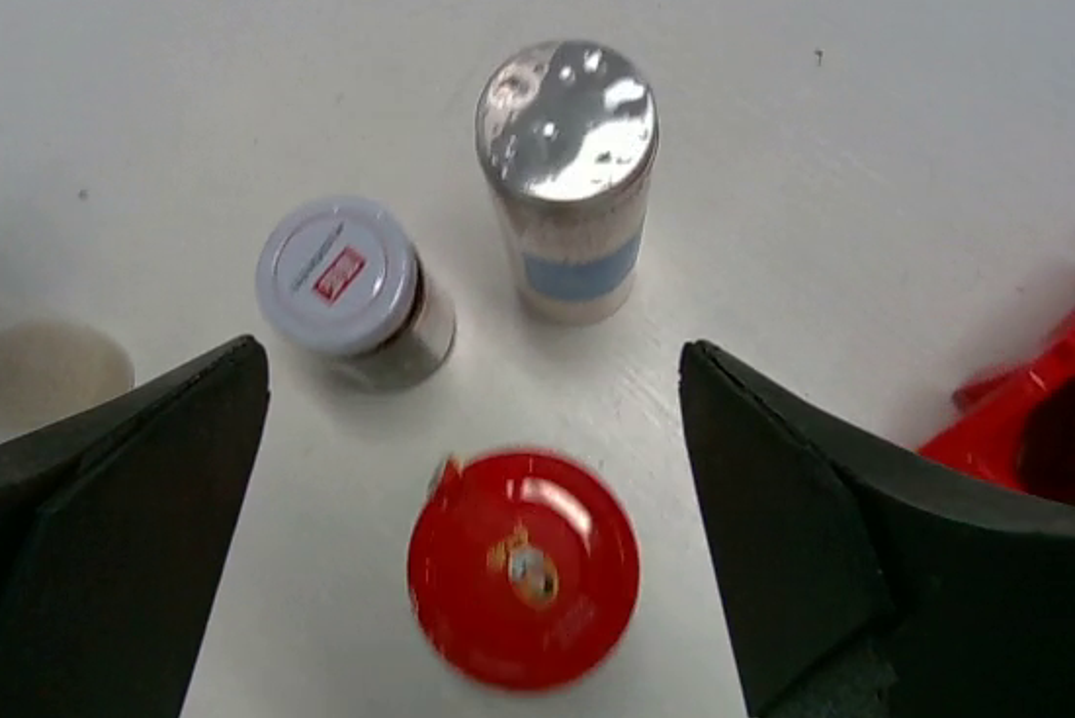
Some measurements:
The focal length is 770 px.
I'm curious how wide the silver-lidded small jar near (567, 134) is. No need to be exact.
~5 centimeters
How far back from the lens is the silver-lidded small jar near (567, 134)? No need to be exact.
~24 centimeters
